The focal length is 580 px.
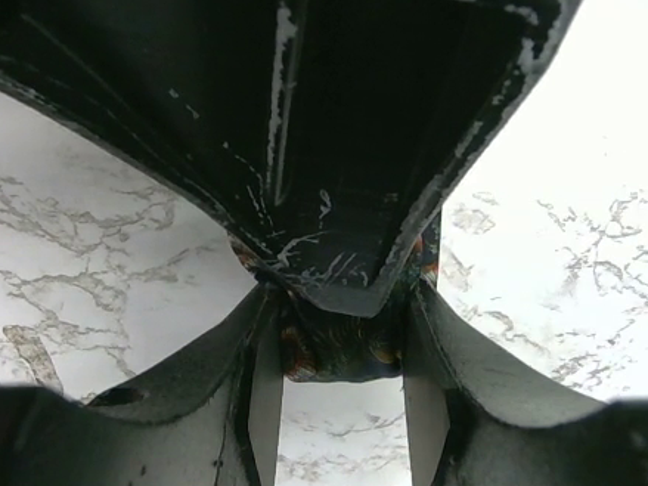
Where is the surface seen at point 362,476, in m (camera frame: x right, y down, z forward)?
(0.012, 0.075, 0.189)

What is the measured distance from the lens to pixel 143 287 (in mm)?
167

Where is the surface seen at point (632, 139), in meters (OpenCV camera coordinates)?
(0.081, -0.027, 0.147)

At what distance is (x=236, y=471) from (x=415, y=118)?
50 millimetres

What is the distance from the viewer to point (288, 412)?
0.595 ft

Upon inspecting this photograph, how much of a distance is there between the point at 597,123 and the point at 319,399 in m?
0.11

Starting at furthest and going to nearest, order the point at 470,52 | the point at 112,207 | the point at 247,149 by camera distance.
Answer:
the point at 112,207 > the point at 247,149 > the point at 470,52

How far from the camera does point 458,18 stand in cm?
6.2

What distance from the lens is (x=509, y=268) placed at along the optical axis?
162mm

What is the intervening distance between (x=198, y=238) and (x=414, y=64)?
0.11 m

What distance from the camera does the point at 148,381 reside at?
0.272ft

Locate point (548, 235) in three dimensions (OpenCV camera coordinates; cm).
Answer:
(6.2, -0.2, 15.8)

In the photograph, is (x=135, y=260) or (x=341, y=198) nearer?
(x=341, y=198)

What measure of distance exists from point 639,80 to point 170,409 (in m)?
0.14

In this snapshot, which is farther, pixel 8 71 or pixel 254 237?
pixel 254 237

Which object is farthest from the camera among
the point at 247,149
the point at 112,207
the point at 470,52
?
the point at 112,207

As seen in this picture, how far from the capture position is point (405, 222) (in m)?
0.09

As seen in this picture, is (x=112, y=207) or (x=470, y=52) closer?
(x=470, y=52)

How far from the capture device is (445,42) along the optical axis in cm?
6.5

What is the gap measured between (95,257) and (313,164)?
103 mm

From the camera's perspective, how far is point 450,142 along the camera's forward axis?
0.07 metres

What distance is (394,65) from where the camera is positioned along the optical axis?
6.8 centimetres

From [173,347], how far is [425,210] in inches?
4.49
